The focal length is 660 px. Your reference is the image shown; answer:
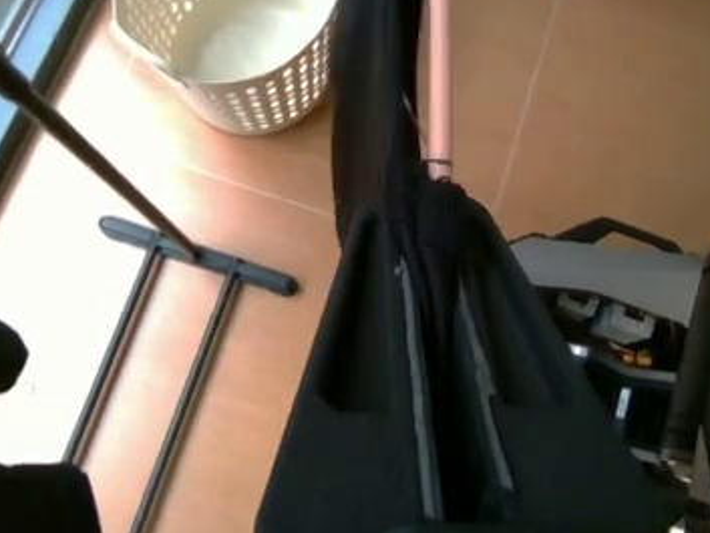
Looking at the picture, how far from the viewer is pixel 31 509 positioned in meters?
0.56

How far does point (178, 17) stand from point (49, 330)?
2.199 ft

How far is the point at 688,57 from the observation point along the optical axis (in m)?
1.39

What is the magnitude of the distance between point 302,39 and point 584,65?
61.1cm

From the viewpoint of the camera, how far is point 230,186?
1.34m

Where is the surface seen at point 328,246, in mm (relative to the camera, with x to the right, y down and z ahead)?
(-52, -42, 1303)

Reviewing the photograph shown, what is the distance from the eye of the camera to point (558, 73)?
4.537ft

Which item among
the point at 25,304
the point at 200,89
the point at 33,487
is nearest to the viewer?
the point at 33,487

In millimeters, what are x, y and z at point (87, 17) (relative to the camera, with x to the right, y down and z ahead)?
(-595, -556, 1437)

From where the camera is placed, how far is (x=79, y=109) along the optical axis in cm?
139.1

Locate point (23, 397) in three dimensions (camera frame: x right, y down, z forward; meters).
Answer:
(-0.629, 0.247, 1.256)

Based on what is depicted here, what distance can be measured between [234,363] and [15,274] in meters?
0.48

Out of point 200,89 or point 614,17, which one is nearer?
point 200,89

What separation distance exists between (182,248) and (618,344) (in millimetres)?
800

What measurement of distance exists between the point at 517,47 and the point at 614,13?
0.779 feet

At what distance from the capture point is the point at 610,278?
103.2cm

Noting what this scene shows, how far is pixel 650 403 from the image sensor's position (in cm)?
94.0

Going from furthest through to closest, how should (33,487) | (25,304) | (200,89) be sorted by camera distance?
1. (25,304)
2. (200,89)
3. (33,487)

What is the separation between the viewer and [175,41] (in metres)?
1.32

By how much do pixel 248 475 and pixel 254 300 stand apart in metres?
0.33

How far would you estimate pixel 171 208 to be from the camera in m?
1.33

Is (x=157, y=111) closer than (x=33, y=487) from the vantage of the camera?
No
